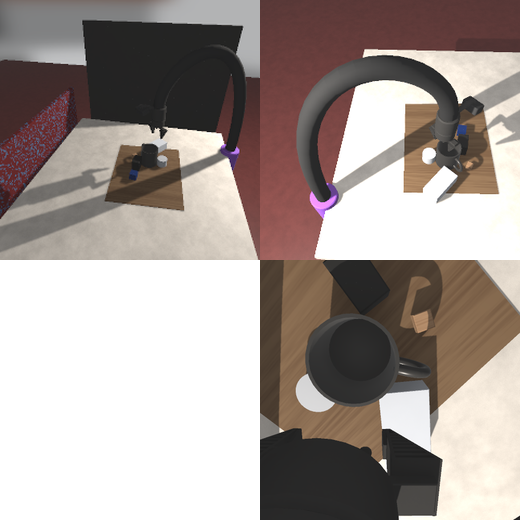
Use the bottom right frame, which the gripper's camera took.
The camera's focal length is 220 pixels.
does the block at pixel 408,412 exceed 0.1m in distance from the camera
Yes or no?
yes
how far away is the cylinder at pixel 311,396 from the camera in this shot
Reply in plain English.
0.241m, roughly.
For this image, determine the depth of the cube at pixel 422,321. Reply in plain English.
Around 0.238m.
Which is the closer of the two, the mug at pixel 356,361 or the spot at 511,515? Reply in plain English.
I'd say the mug at pixel 356,361.
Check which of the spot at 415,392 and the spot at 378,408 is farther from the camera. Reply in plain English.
I'd go with the spot at 378,408.
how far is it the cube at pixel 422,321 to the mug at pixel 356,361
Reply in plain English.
Straight line: 0.088m.
